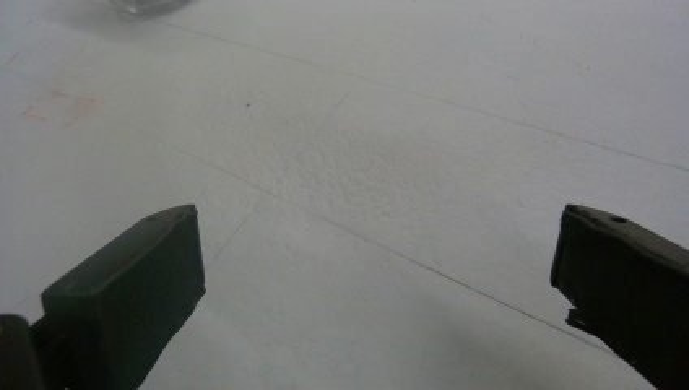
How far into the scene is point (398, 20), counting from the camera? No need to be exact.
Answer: About 24 cm from the camera.
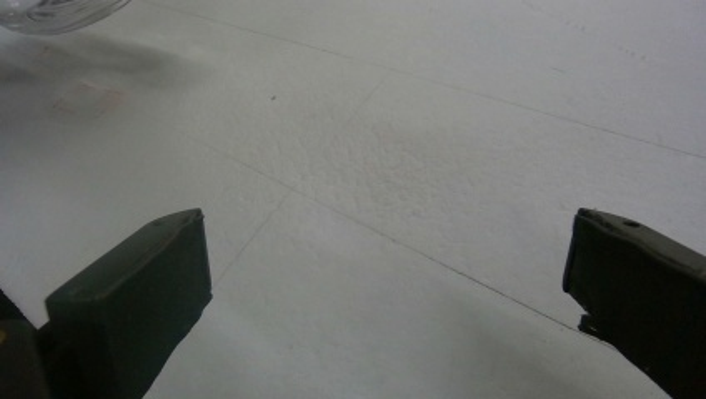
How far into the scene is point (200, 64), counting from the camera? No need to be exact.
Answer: About 24 cm from the camera.
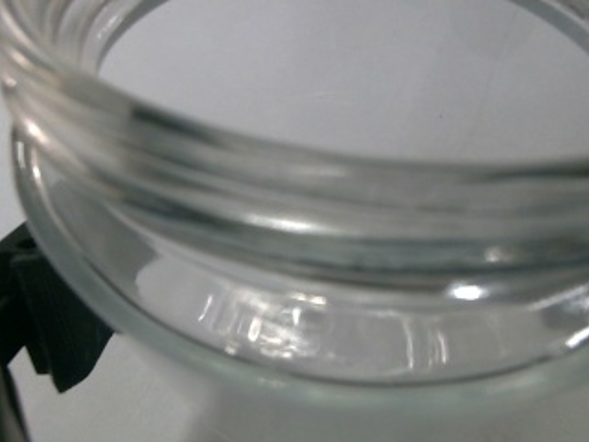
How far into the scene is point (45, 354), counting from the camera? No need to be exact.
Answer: About 7 cm from the camera.
